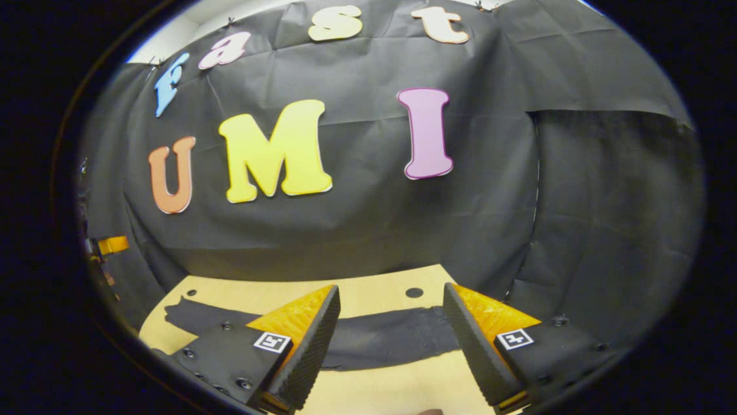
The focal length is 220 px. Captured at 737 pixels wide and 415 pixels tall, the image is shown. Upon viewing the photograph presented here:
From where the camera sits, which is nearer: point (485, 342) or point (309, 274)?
point (485, 342)

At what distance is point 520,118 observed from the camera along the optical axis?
0.630 m

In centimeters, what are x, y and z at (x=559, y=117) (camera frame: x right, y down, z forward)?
(73.4, -40.0, 49.9)

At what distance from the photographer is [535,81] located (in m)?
0.520

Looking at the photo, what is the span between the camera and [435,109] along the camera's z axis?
0.585 metres

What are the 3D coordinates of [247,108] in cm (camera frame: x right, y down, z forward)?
(-40.6, -35.7, 54.1)

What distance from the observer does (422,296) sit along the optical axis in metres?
0.575

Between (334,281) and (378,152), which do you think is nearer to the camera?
(378,152)

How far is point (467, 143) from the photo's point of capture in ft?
2.068

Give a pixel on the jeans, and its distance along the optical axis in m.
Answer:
(388,334), 0.436 m

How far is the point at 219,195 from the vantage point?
1.861 feet

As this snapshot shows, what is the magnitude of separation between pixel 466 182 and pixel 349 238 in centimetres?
43.7

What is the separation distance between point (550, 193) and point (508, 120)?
0.372 metres

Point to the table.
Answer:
[376,394]

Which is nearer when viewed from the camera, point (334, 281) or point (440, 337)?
point (440, 337)

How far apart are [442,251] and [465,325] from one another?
674mm

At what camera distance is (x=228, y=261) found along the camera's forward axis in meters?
0.617

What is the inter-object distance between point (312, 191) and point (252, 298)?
484mm

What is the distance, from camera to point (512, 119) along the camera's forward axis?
2.065 feet
